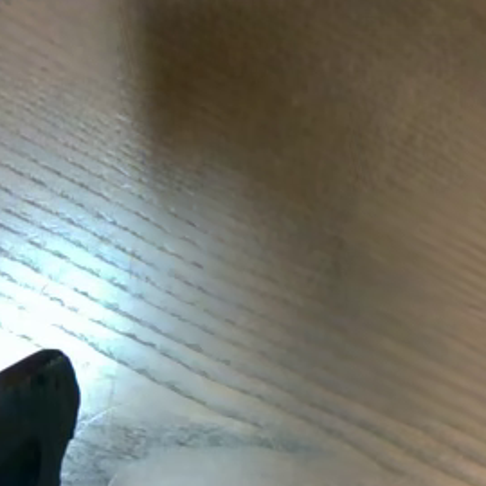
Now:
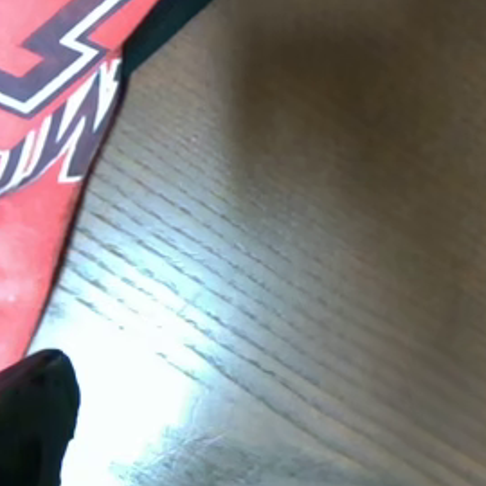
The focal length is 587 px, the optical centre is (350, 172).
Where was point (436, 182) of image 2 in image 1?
[309, 134]
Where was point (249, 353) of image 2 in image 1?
[124, 326]
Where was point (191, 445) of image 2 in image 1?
hidden
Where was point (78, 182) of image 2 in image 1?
out of view
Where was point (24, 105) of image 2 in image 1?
out of view
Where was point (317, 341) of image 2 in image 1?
[197, 306]
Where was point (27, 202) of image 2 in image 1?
out of view
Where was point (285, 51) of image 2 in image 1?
[135, 2]
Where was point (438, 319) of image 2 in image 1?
[321, 273]
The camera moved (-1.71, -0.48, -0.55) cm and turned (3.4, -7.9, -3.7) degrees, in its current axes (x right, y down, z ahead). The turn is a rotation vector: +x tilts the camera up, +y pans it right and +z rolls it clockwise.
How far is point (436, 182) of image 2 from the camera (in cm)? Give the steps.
Match in image 1: (309, 134)
Lens distortion: small
Corrected for the turn = (309, 134) rotated by (-3.4, 7.9, 3.7) degrees = (391, 169)
Parallax in x = 391 - 436 = -45 px
Pixels from centre = 391 - 350 = 41 px
Depth = (focal length * move right - pixels from centre * move ahead) / parallax = (587 * (-1.71) - 41 * (-0.55)) / (-45) = (-1003.77 - (-22.55)) / (-45) = -981.22 / (-45) = 21.8 cm
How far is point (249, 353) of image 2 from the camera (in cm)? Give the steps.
Match in image 1: (124, 326)
Lens distortion: small
Corrected for the turn = (124, 326) rotated by (-3.4, 7.9, 3.7) degrees = (200, 344)
Parallax in x = 200 - 249 = -49 px
Pixels from centre = 200 - 350 = -150 px
Depth = (focal length * move right - pixels from centre * move ahead) / parallax = (587 * (-1.71) - (-150) * (-0.55)) / (-49) = (-1003.77 - 82.5) / (-49) = -1086.27 / (-49) = 22.2 cm
